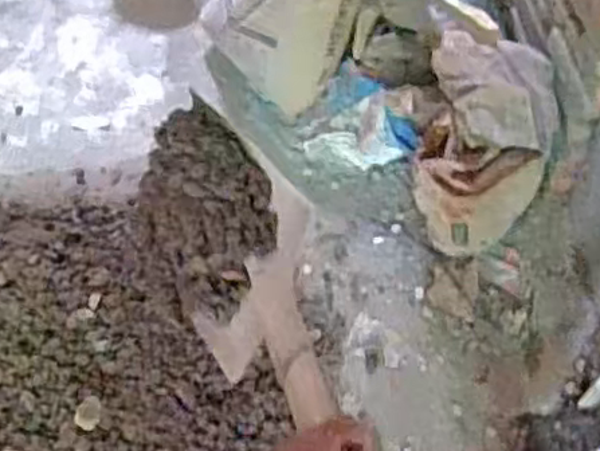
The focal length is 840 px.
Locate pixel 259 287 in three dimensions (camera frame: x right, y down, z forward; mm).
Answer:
(-42, 65, 878)

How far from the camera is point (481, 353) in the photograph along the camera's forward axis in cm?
146.1

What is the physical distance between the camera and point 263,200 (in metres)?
0.902

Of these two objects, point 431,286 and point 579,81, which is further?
point 431,286

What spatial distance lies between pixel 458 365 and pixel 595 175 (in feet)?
1.285

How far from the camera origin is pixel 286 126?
65.98 inches

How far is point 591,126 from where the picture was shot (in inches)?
54.93

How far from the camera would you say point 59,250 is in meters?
1.491

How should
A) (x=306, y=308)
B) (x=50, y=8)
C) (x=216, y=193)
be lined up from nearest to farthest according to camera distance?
(x=216, y=193) < (x=306, y=308) < (x=50, y=8)

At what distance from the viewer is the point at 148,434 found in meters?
1.296

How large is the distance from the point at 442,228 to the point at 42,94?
902 mm

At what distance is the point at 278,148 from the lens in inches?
66.19

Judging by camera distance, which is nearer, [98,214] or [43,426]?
[43,426]

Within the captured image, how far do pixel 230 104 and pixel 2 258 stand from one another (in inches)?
21.69

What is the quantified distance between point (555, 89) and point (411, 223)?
358 millimetres

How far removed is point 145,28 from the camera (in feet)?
6.052

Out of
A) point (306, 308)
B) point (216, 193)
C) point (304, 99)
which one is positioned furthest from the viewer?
point (304, 99)

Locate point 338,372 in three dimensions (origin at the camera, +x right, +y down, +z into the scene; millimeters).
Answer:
(67, 253, 1451)

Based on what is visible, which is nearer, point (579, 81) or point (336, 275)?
point (579, 81)

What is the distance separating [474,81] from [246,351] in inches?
24.36

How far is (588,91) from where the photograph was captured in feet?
4.368

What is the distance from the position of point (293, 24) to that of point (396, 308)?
0.570 meters

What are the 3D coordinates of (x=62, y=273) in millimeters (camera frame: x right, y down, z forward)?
(-403, 81, 1417)
